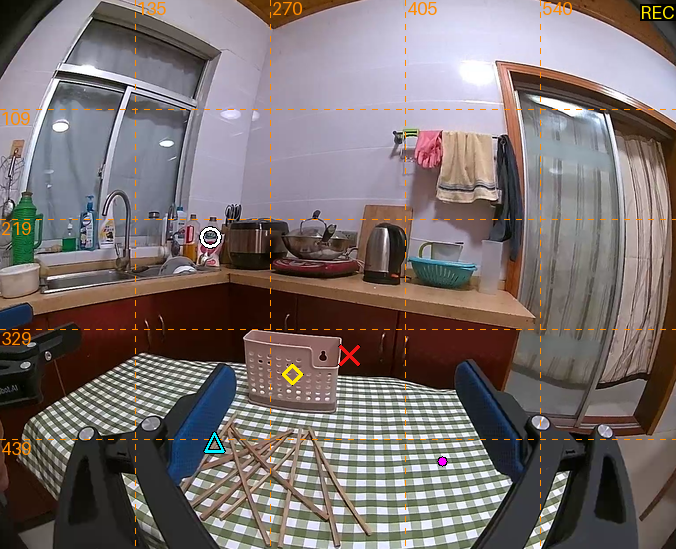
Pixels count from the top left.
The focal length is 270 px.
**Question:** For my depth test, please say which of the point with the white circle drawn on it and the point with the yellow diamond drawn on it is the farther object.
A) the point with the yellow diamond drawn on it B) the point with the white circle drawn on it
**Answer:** B

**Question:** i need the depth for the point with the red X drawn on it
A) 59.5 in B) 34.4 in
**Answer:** B

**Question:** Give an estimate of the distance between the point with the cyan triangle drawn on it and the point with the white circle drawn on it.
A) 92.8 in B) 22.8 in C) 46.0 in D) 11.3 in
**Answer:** C

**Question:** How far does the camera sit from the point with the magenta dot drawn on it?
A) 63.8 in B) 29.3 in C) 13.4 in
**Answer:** C

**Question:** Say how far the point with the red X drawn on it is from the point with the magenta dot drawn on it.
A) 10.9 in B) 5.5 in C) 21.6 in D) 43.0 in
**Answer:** C

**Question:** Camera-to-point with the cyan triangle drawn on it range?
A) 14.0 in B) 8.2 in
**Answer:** A

